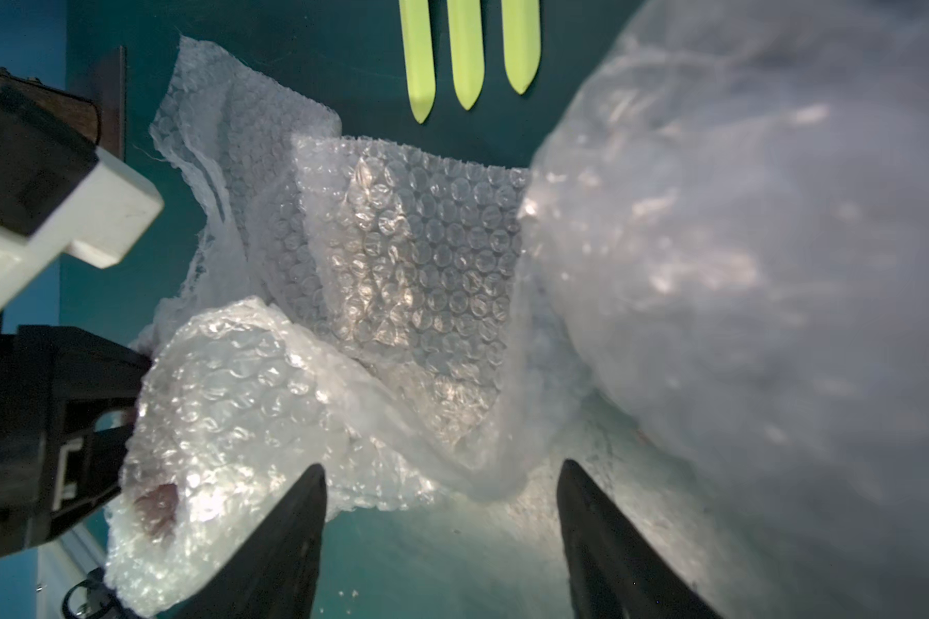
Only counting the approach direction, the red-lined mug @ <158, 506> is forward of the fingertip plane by 1.2 in.
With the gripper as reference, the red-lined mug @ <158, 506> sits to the left.
